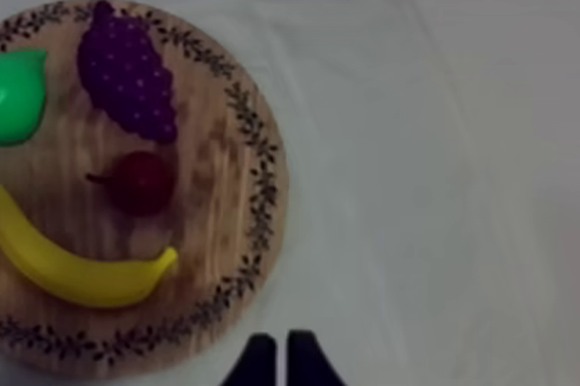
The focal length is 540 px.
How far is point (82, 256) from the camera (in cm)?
37.2
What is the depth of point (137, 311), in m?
0.38
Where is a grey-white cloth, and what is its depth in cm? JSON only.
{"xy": [515, 170], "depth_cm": 55.3}
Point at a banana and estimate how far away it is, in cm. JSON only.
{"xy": [74, 267], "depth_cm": 33.9}
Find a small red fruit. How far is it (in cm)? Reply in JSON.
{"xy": [144, 181], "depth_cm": 36.7}
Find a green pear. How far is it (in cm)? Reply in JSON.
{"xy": [4, 93], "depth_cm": 31.9}
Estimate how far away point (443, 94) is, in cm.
56.3
